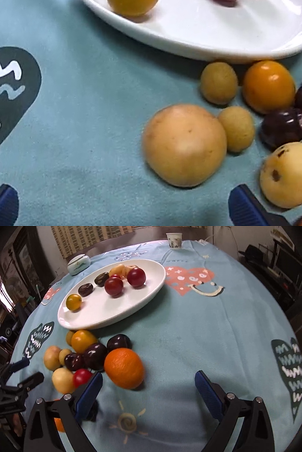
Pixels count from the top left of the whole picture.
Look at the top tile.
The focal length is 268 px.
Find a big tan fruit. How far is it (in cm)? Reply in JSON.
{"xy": [184, 145], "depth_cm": 12.7}
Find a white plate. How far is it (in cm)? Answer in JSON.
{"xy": [210, 31], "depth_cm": 21.3}
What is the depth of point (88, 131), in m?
0.160
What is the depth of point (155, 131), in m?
0.136
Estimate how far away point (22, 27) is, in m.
0.217
